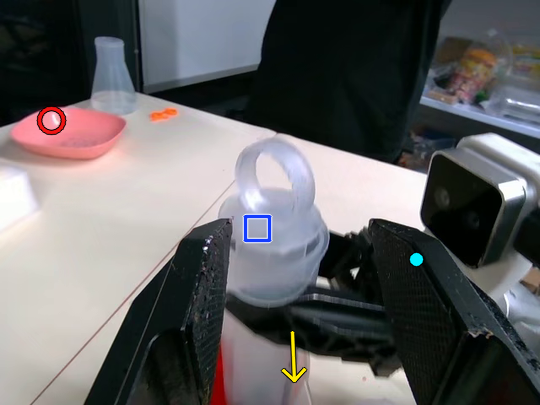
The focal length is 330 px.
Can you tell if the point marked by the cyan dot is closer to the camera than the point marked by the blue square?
Yes.
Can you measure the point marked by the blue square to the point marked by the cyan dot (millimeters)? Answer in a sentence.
The estimated distance from the point marked by the cyan dot to the point marked by the blue square is 46 millimetres.
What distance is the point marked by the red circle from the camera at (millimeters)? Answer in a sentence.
Measured from the camera, the point marked by the red circle is 529 millimetres away.
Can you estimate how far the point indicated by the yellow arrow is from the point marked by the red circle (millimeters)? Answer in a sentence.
A straight line from the point marked by the red circle to the point indicated by the yellow arrow would be 558 millimetres long.
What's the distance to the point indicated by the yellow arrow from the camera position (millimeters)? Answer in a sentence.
The point indicated by the yellow arrow sits 166 millimetres from the camera.
